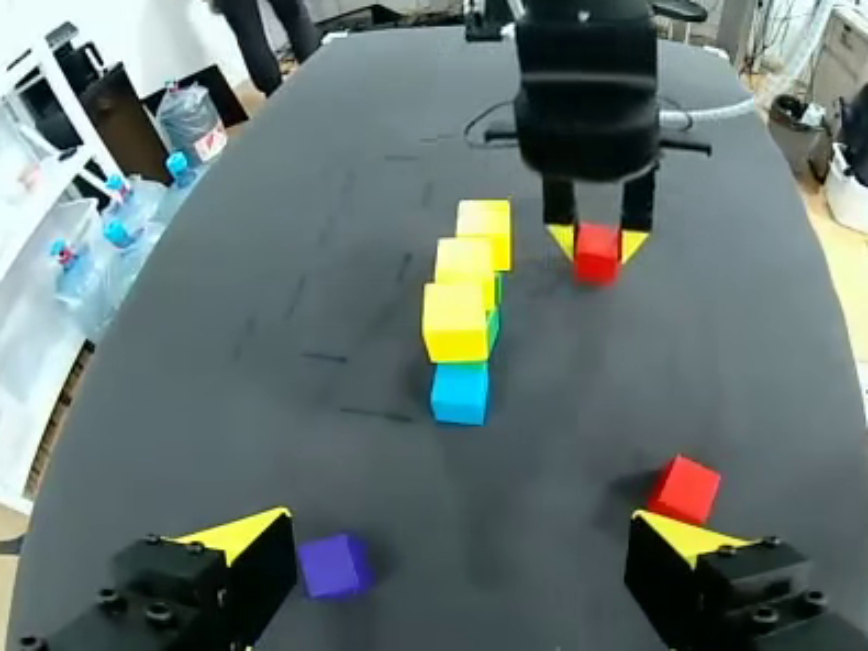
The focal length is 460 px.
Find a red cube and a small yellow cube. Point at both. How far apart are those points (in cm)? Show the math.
Red cube: pixel (684, 493), depth ≈ 22.3 cm
Small yellow cube: pixel (464, 256), depth ≈ 24.4 cm
Gap in the image plane ≈ 17.6 cm
Depth gap = 24.4 − 22.3 = 2.1 cm
Total distance = √(gap in the image plane² + depth gap²) = √(17.6² + 2.1²) = 17.7 cm
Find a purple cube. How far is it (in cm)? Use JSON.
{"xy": [332, 564], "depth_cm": 22.3}
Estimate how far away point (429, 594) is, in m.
0.24
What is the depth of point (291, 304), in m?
0.35
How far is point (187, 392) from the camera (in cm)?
32.1
